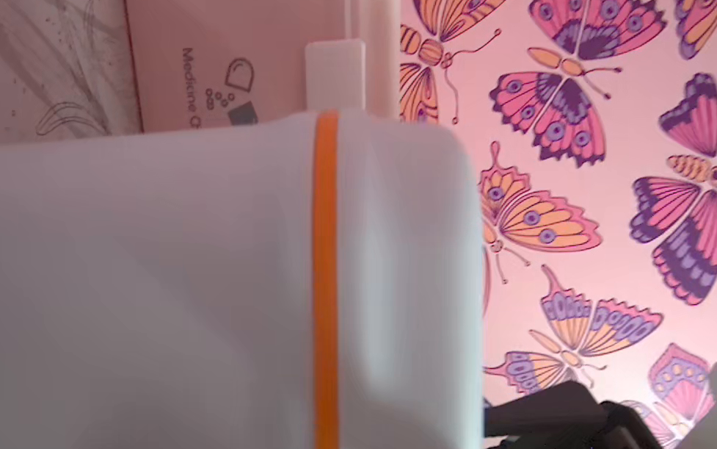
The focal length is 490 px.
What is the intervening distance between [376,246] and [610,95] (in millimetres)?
743

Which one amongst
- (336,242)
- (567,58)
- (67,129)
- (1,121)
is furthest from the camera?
(567,58)

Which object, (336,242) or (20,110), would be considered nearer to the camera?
(336,242)

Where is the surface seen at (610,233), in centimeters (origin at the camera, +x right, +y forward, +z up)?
(34.0, 75.2, -1.4)

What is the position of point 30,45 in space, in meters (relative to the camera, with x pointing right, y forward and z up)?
(-0.135, 0.186, 0.069)

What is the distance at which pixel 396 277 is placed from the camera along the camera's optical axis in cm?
8.5

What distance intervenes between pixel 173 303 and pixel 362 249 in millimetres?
34

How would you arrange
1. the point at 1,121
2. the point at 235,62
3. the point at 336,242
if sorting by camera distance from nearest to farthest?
the point at 336,242 → the point at 1,121 → the point at 235,62

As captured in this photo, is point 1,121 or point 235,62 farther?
point 235,62

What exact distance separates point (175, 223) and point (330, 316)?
32mm

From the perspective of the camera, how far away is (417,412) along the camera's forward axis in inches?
3.38

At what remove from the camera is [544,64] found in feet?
2.39

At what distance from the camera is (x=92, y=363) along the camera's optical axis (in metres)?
0.08

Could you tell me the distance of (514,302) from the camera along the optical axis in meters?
0.76

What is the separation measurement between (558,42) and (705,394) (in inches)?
19.73

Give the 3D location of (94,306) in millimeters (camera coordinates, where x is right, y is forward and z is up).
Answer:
(-49, 84, -14)

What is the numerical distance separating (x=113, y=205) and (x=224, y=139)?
0.077 ft

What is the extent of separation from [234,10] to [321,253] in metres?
0.23

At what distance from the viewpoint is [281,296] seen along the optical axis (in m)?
0.08

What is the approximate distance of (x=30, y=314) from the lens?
0.08 metres

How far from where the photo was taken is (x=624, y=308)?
760 millimetres

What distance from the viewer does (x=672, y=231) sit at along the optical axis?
75.1 centimetres

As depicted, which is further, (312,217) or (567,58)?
(567,58)
